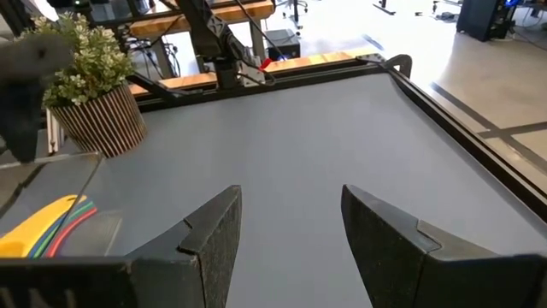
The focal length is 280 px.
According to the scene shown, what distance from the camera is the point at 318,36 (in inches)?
131.55

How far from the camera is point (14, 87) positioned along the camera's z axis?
207 millimetres

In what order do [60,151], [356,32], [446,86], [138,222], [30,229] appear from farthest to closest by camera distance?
[356,32]
[446,86]
[60,151]
[138,222]
[30,229]

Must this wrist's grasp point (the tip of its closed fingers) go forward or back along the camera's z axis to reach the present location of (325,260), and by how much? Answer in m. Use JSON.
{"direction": "forward", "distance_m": 0.197}

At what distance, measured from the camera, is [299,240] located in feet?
1.077

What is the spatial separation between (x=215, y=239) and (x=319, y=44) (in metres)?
3.350

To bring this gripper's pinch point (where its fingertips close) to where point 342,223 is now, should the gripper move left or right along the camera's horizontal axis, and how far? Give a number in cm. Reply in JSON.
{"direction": "right", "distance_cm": 7.5}

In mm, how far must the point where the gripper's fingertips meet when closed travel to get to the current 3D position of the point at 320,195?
279

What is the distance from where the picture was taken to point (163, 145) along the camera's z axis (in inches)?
20.79

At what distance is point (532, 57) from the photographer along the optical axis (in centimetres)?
226.0

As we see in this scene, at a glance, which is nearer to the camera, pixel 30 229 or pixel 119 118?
pixel 30 229

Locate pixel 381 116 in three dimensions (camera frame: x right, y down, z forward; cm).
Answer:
(20.0, -6.8, 50.7)

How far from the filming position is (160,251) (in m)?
0.060

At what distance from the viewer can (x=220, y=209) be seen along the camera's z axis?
0.083 m

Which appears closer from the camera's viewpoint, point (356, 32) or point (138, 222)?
point (138, 222)

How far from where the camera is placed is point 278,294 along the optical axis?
0.283m

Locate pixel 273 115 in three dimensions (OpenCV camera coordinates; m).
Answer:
(0.006, -0.076, 0.559)

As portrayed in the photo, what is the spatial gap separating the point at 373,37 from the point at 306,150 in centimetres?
312.0

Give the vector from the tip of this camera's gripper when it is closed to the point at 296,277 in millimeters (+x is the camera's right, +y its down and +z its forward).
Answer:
(16, 110, 185)

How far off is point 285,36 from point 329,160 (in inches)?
80.28

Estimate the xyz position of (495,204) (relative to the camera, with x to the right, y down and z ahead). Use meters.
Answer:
(0.269, 0.059, 0.333)

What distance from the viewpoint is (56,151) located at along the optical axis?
563 mm

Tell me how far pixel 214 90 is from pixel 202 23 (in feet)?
0.557

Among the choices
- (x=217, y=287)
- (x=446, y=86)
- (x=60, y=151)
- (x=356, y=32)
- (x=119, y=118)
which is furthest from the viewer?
(x=356, y=32)

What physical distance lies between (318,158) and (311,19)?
400.0cm

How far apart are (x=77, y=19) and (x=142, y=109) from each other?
22.9 cm

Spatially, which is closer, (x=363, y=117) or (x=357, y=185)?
(x=357, y=185)
